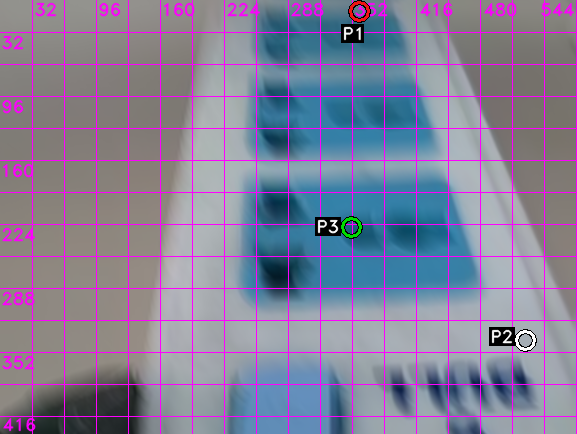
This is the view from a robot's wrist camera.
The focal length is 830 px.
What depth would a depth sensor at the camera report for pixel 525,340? about 3.8 inches
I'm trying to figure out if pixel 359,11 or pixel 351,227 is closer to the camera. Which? pixel 351,227
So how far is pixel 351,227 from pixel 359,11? about 3.8 inches
